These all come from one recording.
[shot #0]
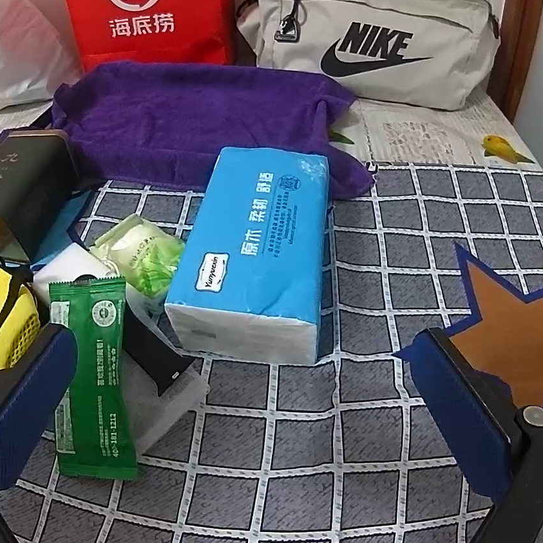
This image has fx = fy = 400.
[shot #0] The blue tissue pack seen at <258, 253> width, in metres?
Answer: 0.085
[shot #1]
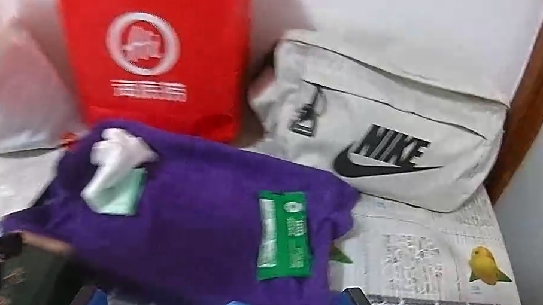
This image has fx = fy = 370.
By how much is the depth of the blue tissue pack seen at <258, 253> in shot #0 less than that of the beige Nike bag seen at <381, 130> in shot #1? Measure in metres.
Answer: 0.170
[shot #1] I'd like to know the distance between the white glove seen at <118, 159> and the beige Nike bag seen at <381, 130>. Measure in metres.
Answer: 0.315
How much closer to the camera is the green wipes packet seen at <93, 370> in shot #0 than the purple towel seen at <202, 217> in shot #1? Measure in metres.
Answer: 0.216
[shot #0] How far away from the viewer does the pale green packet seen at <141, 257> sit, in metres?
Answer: 0.291
